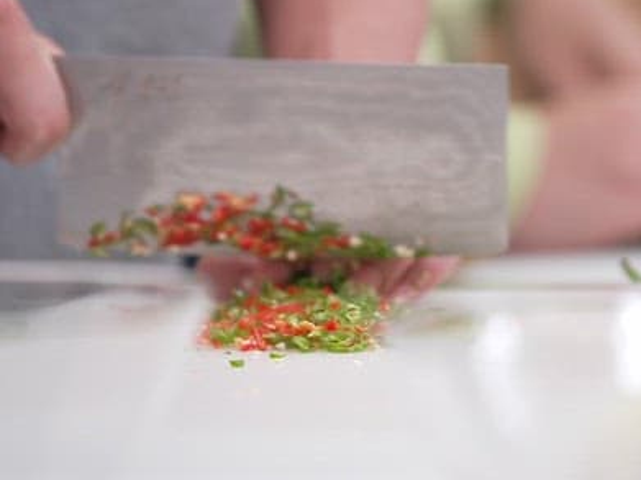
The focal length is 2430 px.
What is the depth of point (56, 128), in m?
1.147
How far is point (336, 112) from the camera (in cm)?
115.1
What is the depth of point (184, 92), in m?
1.155
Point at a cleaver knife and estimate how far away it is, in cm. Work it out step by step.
Location: (292, 141)
Endpoints: (72, 128), (502, 158)
Size in pixels = √((502 - 72)² + (158 - 128)²) = 431 px
Physical size ≈ 20.5 cm
Depth = focal length × physical size / size in pixels = 2430 × 20.5 / 431 = 115.6 cm
